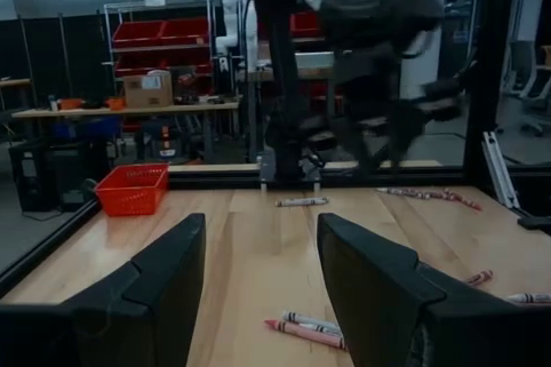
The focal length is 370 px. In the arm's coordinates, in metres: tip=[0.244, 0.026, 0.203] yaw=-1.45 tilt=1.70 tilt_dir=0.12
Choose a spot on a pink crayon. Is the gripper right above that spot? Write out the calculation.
Pink crayon: at (287, 328)
Where the gripper would land: below the image
Gap right in the image ≈ 0.028 m
Gap up in the image ≈ 0.222 m
Image right, in the arm's axes = (cos(yaw), sin(yaw)) = (cos(-1.45), sin(-1.45)) = (0.121, -0.993)
Image up, in the arm's axes = (-sin(yaw), cos(yaw)) = (0.993, 0.121)
Move = gap right × image right + gap up × image up = 0.028 × (0.121, -0.993) + 0.222 × (0.993, 0.121) = (0.224, -0.001) m
New position = tip + move = (0.244, 0.026) + (0.224, -0.001) = (0.468, 0.025) m
Length of the move = √(0.224² + (-0.001)²) = 0.224 m
Lined up (within 0.02 m)? 0.224 ≥ 0.02, so no
